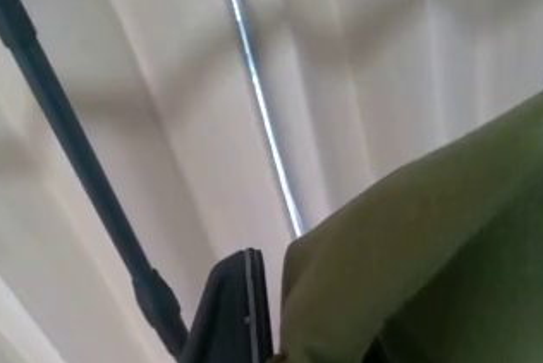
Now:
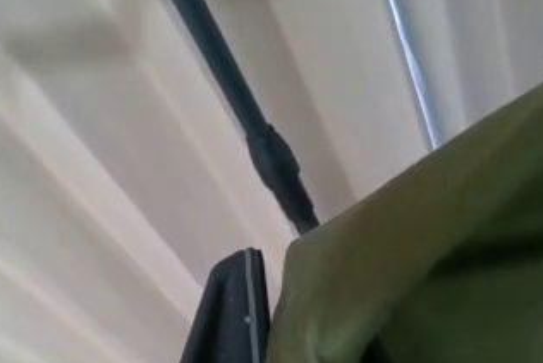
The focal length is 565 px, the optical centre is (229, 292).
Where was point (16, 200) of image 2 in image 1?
out of view
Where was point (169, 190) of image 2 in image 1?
[62, 296]
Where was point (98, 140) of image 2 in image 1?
out of view
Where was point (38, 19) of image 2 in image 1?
out of view
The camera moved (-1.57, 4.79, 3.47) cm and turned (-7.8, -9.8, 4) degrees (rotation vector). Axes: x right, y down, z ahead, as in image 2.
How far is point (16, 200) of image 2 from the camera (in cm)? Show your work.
Same point in image 1: out of view, so can't triangulate
Estimated depth ~ 76.2 cm
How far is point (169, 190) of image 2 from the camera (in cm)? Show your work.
Same point in image 1: (62, 296)
Lens distortion: small
With the camera's turn undone = (62, 296) rotated by (7.8, 9.8, -4) degrees = (160, 228)
Parallax in y = 228 - 190 = 38 px
Pixels from centre = 228 - 292 = -64 px
Depth = (focal length * move down - pixels from centre * move ahead) / parallax = (565 * 4.79 - (-64) * 3.47) / 38 = (2706.35 - (-222.08)) / 38 = 2928.43 / 38 = 77.1 cm
